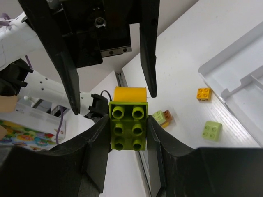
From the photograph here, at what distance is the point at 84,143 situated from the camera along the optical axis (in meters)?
0.080

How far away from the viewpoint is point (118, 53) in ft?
0.760

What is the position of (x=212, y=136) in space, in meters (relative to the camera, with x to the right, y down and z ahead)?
(0.178, 0.091, 0.368)

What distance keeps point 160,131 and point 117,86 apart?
0.643 meters

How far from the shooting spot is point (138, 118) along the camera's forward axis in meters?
0.130

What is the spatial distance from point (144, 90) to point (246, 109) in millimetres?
319

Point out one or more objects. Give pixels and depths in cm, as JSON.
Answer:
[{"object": "light green brick", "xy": [128, 128], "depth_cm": 13.8}]

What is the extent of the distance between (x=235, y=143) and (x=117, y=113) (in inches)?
13.00

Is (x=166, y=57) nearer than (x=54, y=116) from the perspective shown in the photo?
Yes

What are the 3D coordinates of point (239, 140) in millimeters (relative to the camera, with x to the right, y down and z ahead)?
(228, 94, 348)

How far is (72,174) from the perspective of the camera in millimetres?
60

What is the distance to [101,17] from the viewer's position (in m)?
0.185

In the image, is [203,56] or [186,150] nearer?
[186,150]

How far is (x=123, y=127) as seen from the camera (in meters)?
0.135

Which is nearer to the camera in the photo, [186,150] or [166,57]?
[186,150]

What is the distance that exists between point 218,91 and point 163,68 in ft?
0.775

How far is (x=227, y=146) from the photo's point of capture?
14.13 inches

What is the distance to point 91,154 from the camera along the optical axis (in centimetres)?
7.9
